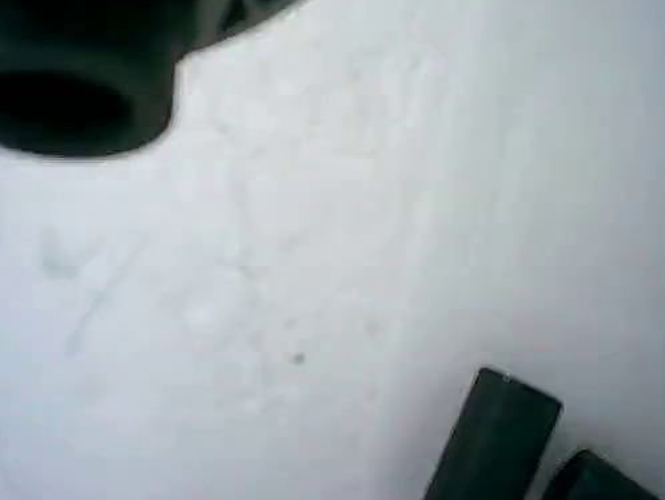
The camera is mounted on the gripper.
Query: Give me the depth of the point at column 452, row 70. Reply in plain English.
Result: The camera sees the point at column 452, row 70 at a depth of 29.6 centimetres.
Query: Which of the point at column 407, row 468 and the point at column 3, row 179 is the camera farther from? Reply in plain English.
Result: In terms of distance to the camera, between the point at column 407, row 468 and the point at column 3, row 179 the larger belongs to the point at column 407, row 468.
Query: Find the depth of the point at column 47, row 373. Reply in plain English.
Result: The camera is separated from the point at column 47, row 373 by 27.0 centimetres.
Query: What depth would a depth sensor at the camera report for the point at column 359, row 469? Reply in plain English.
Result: The distance from the camera to the point at column 359, row 469 is 30.1 centimetres.
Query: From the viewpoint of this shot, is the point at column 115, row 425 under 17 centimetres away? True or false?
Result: False
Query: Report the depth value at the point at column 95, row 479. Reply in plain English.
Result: The point at column 95, row 479 is at a depth of 27.6 centimetres.
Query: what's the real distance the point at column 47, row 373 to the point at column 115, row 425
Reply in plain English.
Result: The distance of the point at column 47, row 373 from the point at column 115, row 425 is about 3.9 centimetres.
